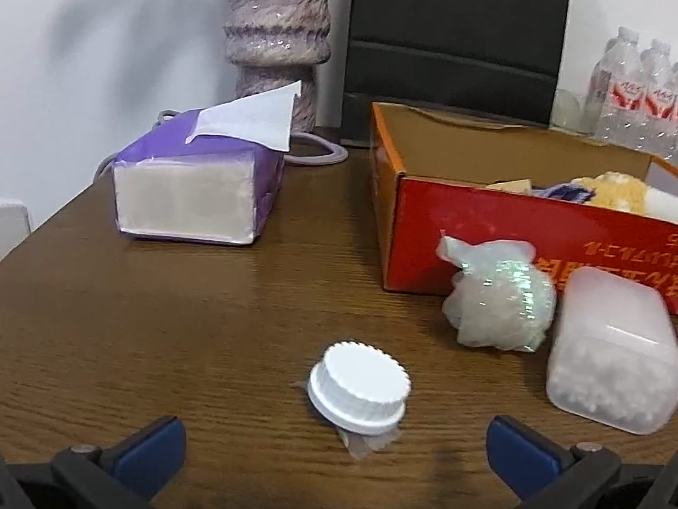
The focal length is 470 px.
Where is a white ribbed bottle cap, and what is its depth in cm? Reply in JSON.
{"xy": [360, 388], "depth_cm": 17.7}
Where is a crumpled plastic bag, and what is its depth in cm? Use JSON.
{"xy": [498, 293], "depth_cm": 20.5}
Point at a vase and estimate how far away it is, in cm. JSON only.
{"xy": [277, 30], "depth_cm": 46.3}
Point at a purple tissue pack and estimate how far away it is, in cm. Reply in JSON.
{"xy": [194, 188], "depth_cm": 28.5}
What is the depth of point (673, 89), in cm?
51.8
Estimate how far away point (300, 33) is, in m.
0.474
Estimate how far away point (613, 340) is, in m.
0.181
